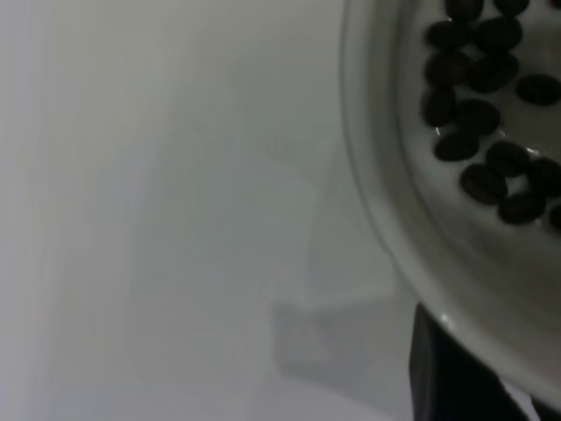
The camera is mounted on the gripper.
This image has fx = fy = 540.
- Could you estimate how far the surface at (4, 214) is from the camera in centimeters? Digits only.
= 21.2
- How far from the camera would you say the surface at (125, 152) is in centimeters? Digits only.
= 18.9
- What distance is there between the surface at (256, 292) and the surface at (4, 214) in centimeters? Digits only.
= 10.8
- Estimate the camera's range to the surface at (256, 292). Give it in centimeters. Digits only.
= 18.0
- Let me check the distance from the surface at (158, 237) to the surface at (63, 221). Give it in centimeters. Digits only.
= 4.1
